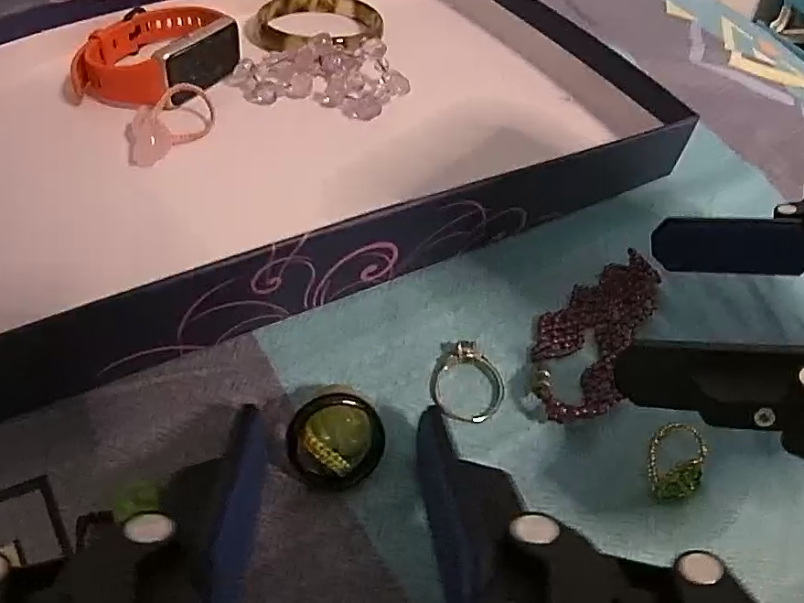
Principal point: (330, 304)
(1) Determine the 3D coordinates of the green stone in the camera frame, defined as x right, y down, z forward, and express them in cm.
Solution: 0.0, 3.4, 11.8
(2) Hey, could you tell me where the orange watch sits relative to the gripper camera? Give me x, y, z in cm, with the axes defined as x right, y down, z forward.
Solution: -6.8, -8.1, 18.6
